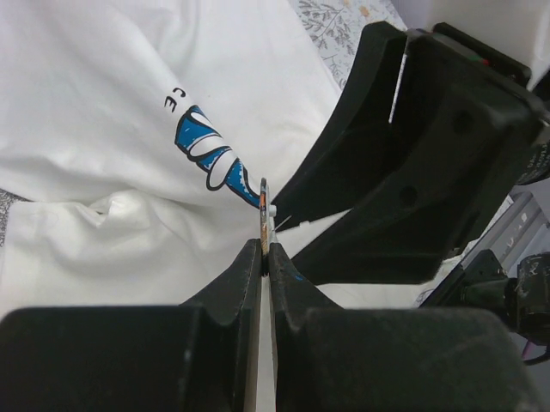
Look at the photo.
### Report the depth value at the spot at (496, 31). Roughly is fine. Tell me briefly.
Close to 12cm.

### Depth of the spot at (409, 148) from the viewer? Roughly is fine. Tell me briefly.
Around 16cm.

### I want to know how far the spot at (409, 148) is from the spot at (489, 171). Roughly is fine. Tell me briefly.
Close to 5cm.

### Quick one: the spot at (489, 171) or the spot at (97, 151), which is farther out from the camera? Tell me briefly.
The more distant is the spot at (97, 151).

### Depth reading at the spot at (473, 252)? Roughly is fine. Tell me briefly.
Estimated at 47cm.

